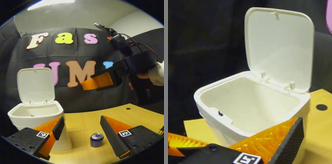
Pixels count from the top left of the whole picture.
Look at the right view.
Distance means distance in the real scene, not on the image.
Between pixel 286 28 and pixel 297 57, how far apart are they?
6.2 centimetres

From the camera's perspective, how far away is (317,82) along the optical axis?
820 mm

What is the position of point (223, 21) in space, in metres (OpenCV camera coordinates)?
(-0.207, -0.409, 1.014)

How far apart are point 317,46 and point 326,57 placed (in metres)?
0.081

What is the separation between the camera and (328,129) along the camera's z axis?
53.1cm

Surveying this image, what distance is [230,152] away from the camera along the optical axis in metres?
0.097

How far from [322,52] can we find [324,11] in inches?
8.99

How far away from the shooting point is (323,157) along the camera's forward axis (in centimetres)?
42.4

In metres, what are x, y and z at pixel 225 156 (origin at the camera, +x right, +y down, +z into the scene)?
(-0.022, 0.049, 0.092)

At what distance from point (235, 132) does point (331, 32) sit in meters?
0.642

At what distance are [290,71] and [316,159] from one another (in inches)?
12.35

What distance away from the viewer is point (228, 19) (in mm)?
983

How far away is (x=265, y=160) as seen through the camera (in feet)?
0.309

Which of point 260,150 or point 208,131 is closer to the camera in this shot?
point 260,150

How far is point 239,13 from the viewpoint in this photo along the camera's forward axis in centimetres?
99.3

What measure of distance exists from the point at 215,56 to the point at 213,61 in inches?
2.10

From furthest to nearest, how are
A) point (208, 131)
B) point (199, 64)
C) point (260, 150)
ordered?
point (199, 64) → point (208, 131) → point (260, 150)

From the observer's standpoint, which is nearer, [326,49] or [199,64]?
[326,49]

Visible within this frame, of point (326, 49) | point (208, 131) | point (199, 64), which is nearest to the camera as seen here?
point (208, 131)

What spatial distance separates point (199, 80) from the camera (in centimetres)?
141.4

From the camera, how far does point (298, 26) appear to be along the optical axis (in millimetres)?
264

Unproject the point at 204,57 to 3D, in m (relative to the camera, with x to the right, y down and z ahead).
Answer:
(-0.366, -0.186, 1.245)
